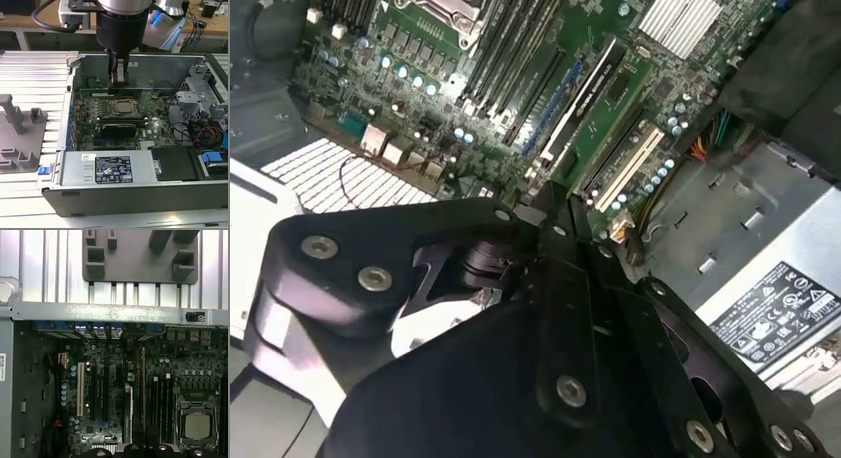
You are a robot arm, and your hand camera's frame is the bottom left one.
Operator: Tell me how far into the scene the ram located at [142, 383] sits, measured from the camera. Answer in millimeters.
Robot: 342 mm
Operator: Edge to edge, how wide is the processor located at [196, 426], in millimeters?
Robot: 45 mm
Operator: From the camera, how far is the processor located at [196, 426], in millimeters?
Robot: 345 mm
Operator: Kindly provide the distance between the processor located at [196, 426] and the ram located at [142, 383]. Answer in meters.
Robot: 0.117 m
